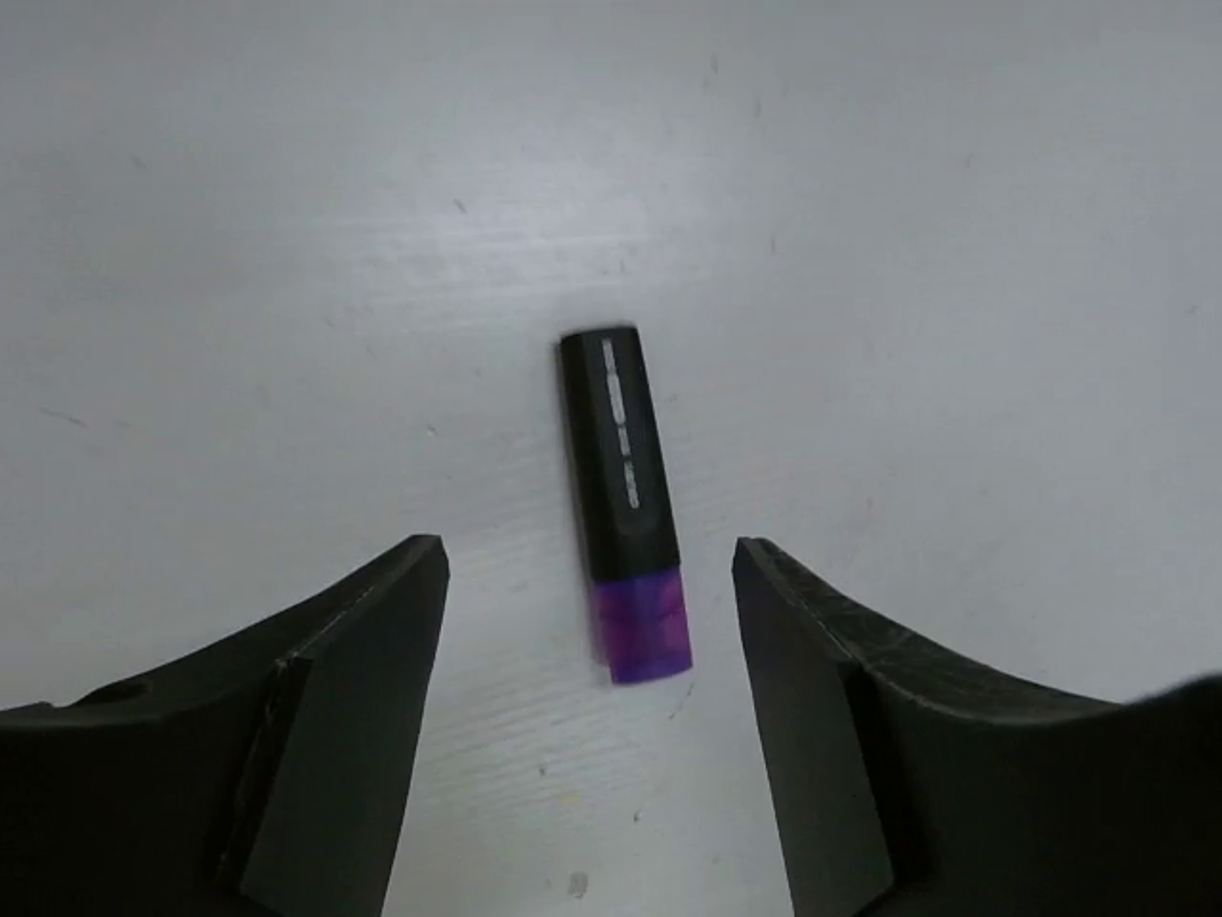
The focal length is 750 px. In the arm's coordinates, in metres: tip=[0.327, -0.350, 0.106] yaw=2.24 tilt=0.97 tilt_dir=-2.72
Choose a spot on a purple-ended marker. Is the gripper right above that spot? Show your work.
Purple-ended marker: pixel (613, 428)
Spot straight below the gripper: (514, 535)
Error right in the picture ≈ 0.025 m
Error up in the picture ≈ 0.030 m
Picture right, in the arm's axes = (cos(yaw), sin(yaw)) = (cos(2.24), sin(2.24)) = (-0.620, 0.784)
Picture up, in the arm's axes = (-sin(yaw), cos(yaw)) = (-0.784, -0.620)
Move = error right * picture right + error up * picture up = 0.025 * (-0.620, 0.784) + 0.030 * (-0.784, -0.620) = (-0.039, 0.001) m
New position = tip + move = (0.327, -0.350) + (-0.039, 0.001) = (0.288, -0.349) m
Length of the move = sqrt((-0.039)^2 + 0.001^2) = 0.039 m
Lined up (within 0.02 m)? 0.039 >= 0.02, so no
